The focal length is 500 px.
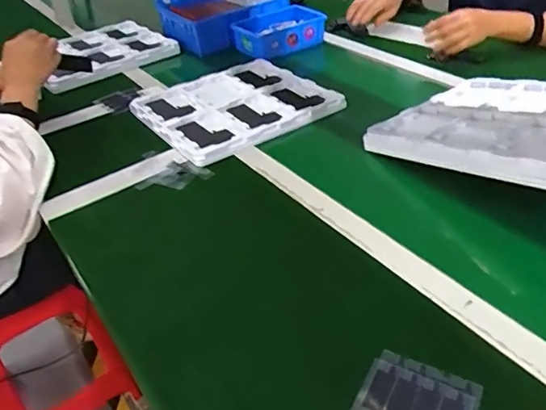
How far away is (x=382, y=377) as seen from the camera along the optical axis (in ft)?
1.551

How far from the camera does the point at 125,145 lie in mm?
1140

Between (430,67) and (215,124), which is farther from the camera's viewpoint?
(430,67)

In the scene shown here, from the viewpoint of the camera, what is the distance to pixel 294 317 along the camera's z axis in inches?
23.77

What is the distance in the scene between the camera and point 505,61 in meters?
1.051

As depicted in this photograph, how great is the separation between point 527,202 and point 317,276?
30.6 centimetres

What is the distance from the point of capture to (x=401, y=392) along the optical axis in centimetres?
45.9

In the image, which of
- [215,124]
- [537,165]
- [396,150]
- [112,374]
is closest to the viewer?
[537,165]

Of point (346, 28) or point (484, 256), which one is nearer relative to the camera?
point (484, 256)

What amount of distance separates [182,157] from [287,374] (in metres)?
0.425

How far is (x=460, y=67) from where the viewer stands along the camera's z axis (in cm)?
105.9

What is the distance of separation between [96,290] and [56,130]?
540 mm

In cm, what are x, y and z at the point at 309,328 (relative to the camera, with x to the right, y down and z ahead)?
(4.4, 14.9, 60.6)

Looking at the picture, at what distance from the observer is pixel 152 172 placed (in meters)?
0.843

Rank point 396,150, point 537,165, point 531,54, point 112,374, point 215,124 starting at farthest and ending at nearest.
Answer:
1. point 112,374
2. point 531,54
3. point 215,124
4. point 396,150
5. point 537,165

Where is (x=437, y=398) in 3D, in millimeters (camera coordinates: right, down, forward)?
(147, 173, 449)

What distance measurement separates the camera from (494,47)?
3.395 ft

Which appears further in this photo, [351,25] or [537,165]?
[351,25]

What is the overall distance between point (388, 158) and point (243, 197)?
232 mm

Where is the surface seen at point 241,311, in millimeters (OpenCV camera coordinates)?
(-37, 125, 583)

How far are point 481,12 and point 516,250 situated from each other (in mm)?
565

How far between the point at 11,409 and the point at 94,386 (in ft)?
0.588

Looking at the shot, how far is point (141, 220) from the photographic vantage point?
0.761 meters
